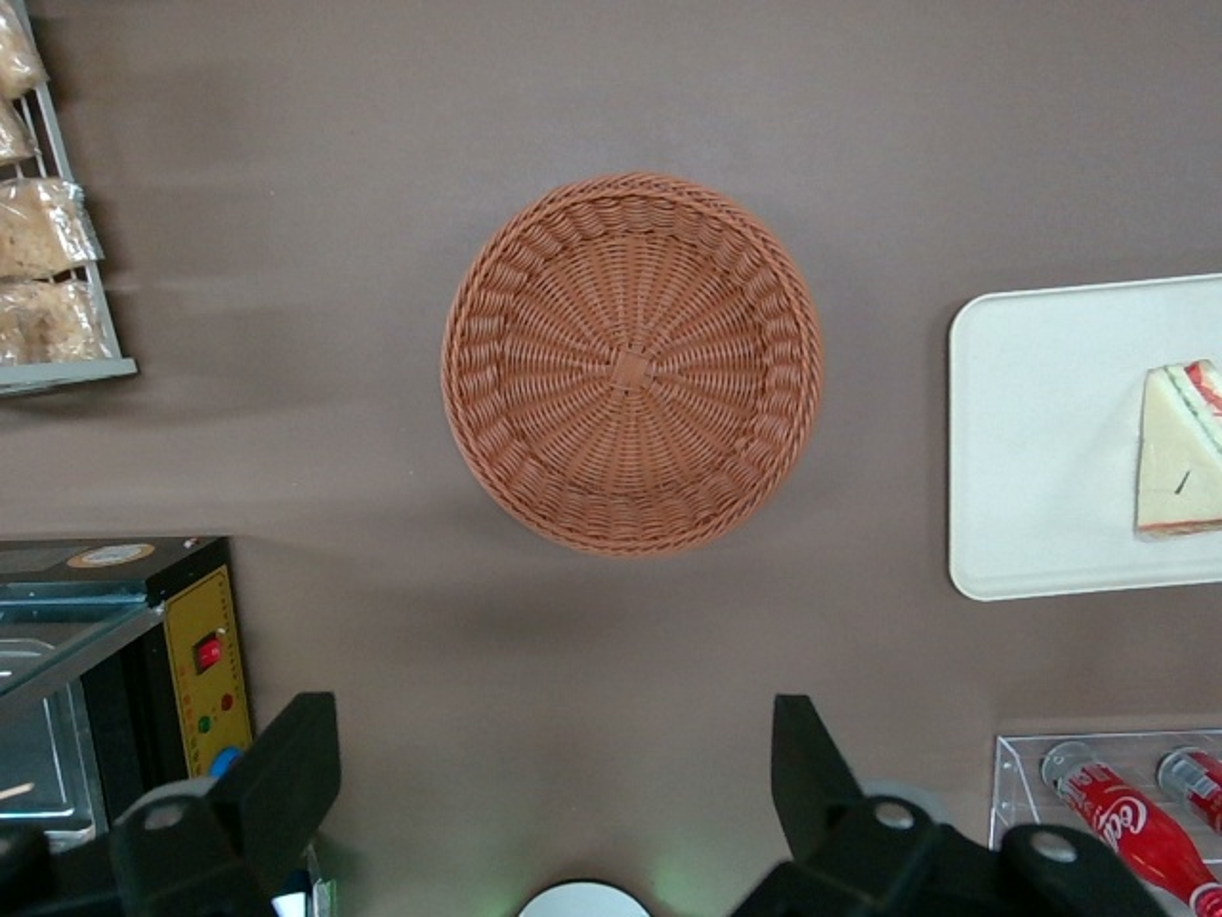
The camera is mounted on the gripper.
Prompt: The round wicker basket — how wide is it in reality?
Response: Approx. 293 millimetres.

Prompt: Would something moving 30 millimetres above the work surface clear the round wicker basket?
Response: No.

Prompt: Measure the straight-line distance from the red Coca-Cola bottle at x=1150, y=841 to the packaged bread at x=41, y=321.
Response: Approx. 979 millimetres.

